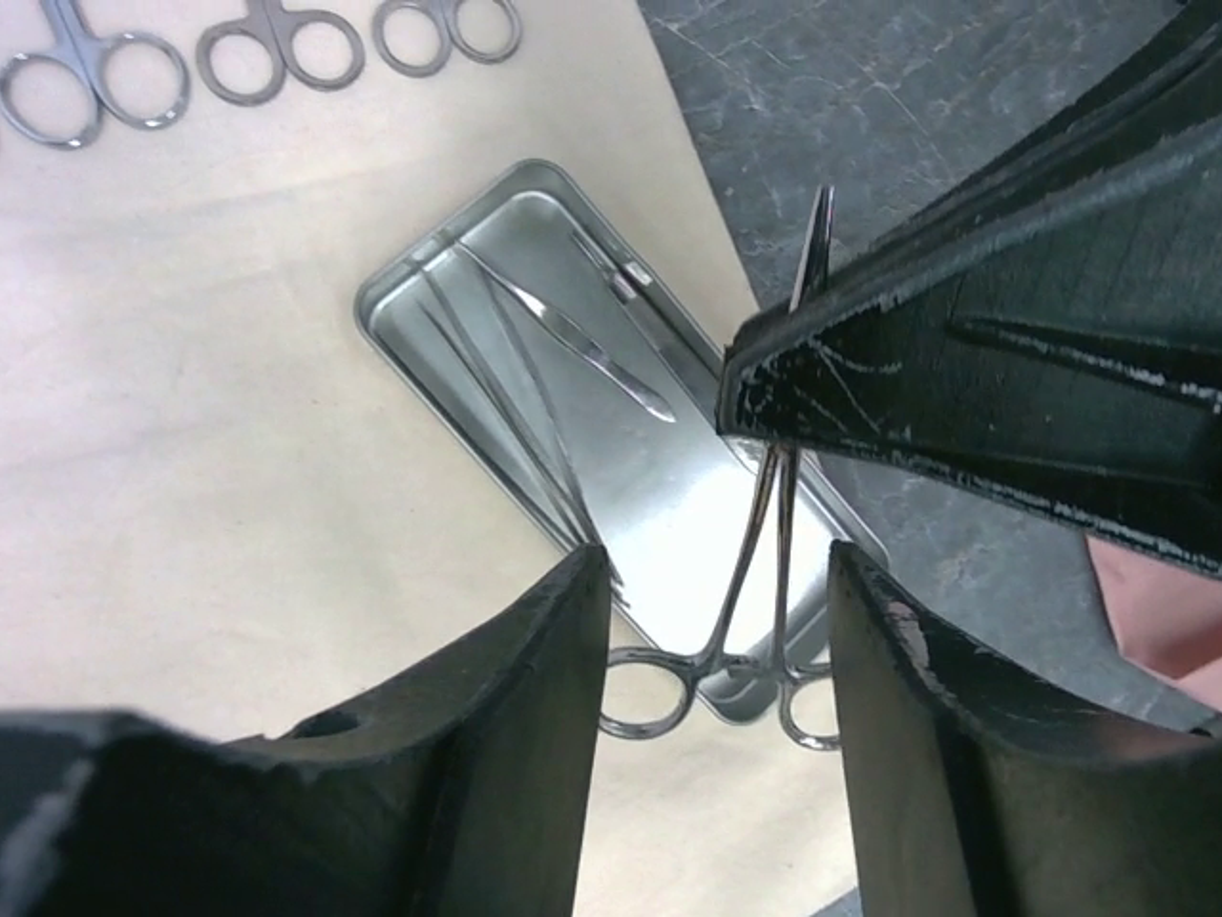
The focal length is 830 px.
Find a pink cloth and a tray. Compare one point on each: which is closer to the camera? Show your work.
Pink cloth: at (1217, 635), depth ≈ 36.7 cm
Tray: at (665, 476), depth ≈ 31.6 cm
Compare the depths: 31.6 < 36.7
Closer: tray
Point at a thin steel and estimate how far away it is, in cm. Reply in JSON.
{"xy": [81, 52], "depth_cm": 26.8}
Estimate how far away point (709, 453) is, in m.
0.32
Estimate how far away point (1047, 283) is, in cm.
10.7
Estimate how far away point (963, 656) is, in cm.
9.4
